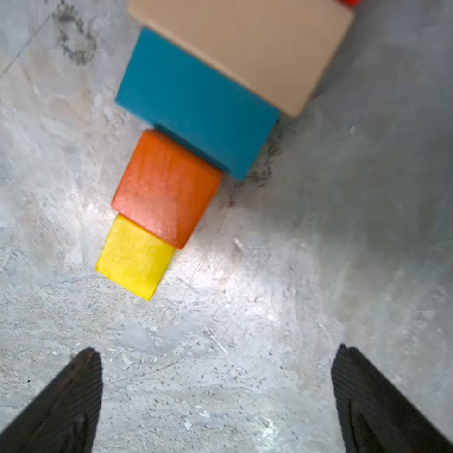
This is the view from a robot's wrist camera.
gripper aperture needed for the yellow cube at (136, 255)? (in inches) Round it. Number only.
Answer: 1
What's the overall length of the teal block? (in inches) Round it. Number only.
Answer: 2
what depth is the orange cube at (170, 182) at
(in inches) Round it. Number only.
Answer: 4
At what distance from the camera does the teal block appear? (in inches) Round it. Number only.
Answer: 4
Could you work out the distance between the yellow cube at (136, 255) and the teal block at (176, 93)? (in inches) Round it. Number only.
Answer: 2
